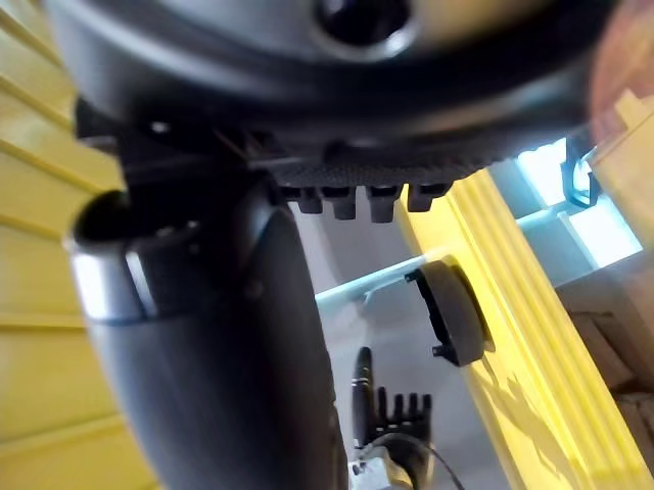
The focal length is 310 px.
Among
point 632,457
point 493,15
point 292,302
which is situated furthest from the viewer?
point 632,457

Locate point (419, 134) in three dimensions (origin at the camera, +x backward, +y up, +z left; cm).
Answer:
(-5.5, 2.1, -1.5)

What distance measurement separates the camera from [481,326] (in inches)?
13.82

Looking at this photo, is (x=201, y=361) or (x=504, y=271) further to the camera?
(x=504, y=271)

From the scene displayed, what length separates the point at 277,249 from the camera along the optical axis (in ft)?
0.200

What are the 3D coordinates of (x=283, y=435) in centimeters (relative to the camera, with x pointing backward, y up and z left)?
(-6.2, -3.7, 1.0)

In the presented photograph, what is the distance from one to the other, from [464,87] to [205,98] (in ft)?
0.131

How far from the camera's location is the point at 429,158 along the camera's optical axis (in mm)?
66

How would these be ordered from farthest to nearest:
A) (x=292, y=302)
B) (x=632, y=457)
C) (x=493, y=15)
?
(x=632, y=457), (x=292, y=302), (x=493, y=15)

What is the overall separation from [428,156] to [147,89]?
52 millimetres

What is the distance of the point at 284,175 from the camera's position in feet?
0.244

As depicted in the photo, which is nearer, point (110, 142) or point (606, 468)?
point (110, 142)

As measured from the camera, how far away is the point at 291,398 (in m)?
0.064

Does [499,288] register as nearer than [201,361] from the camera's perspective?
No

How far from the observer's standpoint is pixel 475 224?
10.76 inches

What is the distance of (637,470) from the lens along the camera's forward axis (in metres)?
0.221

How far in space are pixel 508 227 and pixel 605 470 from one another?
0.196 meters

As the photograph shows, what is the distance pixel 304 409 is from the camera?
0.068 metres

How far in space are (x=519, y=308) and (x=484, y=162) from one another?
22.9 cm

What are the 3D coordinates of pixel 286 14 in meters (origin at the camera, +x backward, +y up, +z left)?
(-0.042, 0.032, 0.006)

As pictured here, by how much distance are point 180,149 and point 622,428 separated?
338mm

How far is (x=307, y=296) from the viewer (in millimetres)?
74
